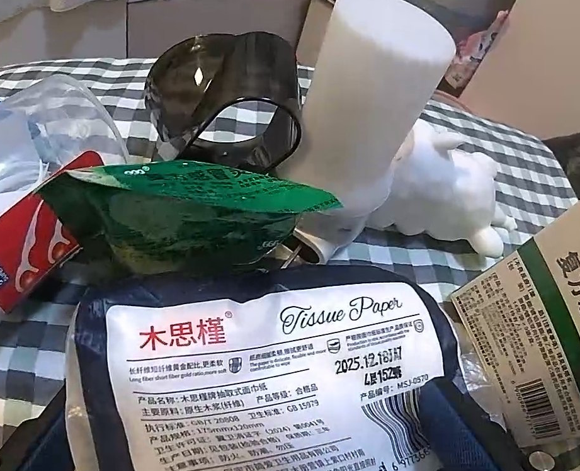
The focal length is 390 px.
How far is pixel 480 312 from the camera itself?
143 millimetres

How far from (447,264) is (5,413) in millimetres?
179

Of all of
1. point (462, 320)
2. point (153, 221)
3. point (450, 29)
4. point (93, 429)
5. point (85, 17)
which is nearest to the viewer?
point (93, 429)

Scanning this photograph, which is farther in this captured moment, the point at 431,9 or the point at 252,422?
the point at 431,9

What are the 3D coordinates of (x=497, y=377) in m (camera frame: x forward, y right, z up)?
(0.135, 0.086, -0.056)

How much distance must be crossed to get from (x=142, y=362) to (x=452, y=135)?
0.450 ft

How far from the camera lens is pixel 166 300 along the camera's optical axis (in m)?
0.089

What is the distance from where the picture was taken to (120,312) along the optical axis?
83mm

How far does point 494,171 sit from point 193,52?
0.451 feet

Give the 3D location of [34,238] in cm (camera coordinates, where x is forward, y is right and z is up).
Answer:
(8.4, -6.5, 0.0)

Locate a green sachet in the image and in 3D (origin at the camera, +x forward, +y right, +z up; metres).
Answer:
[180, 210], at (0.084, -0.024, 0.006)

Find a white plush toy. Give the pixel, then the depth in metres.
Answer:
[444,191], 0.148 metres

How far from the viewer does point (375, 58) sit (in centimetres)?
8.3

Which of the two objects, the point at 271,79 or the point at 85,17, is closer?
the point at 271,79

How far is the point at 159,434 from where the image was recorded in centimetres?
6.8

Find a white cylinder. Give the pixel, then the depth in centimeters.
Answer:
(369, 103), 9.4 centimeters

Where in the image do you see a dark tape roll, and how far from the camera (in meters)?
[224,97], 0.101 meters

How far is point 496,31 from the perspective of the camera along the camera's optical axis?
2.468 feet

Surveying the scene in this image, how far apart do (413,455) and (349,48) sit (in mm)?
100

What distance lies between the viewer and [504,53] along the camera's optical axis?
2.535 feet

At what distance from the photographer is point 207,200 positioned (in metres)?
0.083
